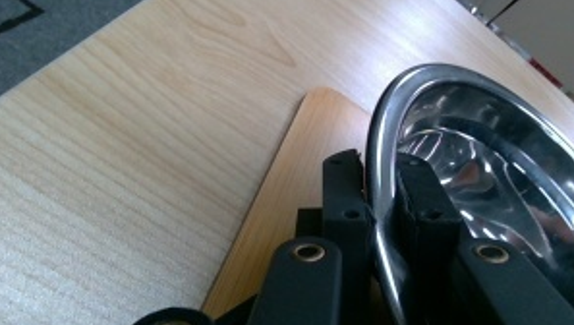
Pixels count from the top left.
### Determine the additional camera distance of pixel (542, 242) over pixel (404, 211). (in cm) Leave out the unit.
8.2

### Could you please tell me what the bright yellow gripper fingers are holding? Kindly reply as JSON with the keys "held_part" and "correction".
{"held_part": "the rim of a bowl", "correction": "The gripper fingers are black, not bright yellow."}

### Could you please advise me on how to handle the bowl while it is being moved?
Keep a firm grip on the rim and move it slowly so that it doesn't tilt or slip.

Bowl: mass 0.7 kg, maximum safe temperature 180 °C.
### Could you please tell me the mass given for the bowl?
0.7 kg

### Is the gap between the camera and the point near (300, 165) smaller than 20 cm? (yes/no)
Yes.

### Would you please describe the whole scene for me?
A black gripper is holding the rim of a shiny metal bowl on the right side of the view. Beneath it is a brown wooden board with a rounded corner, resting on a pale wood-grain table. A patch of grey floor shows at the top left, and the top right background is blurry.

